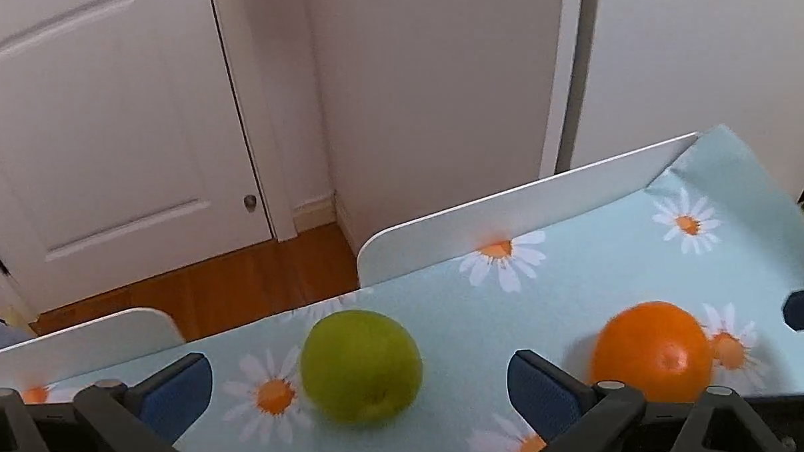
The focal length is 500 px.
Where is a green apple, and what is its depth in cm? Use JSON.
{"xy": [360, 367], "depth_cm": 19.5}
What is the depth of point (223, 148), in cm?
115.2
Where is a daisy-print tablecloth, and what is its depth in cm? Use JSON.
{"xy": [587, 277], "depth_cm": 27.1}
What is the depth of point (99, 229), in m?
1.161
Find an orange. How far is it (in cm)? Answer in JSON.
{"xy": [652, 351], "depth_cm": 18.3}
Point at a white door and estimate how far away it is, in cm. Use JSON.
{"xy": [55, 17], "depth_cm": 78.9}
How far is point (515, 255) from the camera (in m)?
0.285
